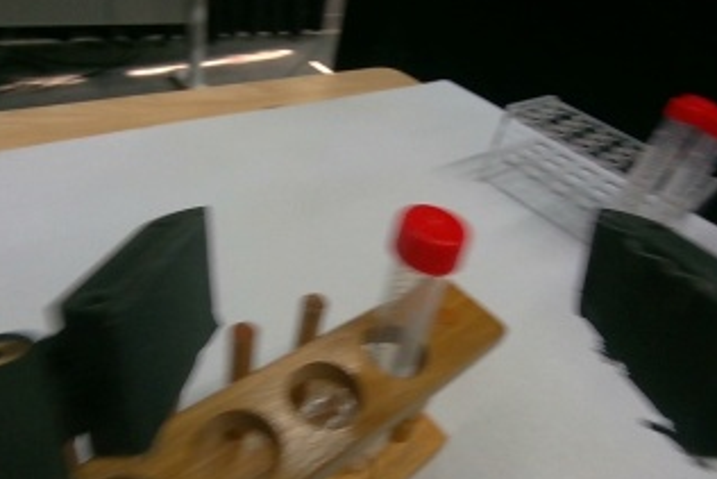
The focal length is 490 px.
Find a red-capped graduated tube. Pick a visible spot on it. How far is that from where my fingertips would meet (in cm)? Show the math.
Where the fingertips would meet: at (394, 253), depth ≈ 11.4 cm
Red-capped graduated tube: at (429, 237), depth ≈ 13.1 cm
Forward = object depth − fingertip depth = 13.1 − 11.4 = 1.7 cm
Right of the fingertips ≈ 1.1 cm
Down from the fingertips ≈ -0.3 cm
Total distance = √(forward² + right² + down²) = √(1.7² + 1.1² + (-0.3)²) = 2.0 cm
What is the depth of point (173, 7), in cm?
166.3
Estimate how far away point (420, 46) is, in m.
1.44
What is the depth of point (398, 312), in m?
0.14
